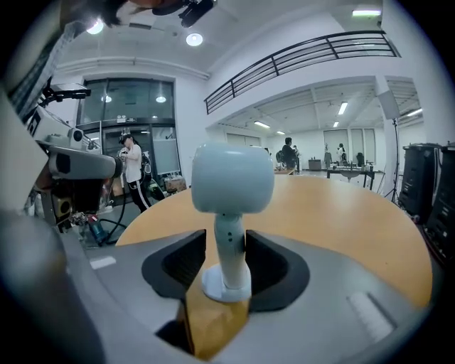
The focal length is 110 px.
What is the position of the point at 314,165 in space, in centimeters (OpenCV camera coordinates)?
(387.9, -63.4, 398.6)

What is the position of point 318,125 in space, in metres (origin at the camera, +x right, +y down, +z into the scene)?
(3.791, -2.280, 3.444)

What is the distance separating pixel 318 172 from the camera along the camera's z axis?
3.76m

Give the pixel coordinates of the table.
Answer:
[342,212]

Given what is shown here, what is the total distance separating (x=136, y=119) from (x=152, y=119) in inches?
18.94

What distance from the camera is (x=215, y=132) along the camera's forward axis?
13.046 ft

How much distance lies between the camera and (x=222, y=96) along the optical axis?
289.7 cm

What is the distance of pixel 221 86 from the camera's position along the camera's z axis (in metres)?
2.70

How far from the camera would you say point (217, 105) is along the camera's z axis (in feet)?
10.33

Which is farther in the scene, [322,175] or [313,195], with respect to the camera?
[322,175]

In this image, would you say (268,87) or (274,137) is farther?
(274,137)

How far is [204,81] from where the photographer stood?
3306mm

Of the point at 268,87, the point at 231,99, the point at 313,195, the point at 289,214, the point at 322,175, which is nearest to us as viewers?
the point at 289,214

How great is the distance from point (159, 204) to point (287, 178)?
2.406 feet

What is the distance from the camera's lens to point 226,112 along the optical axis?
2.84 meters

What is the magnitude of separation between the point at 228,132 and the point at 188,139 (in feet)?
5.42

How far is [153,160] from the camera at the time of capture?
2.92 metres

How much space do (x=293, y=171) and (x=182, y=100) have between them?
4060mm
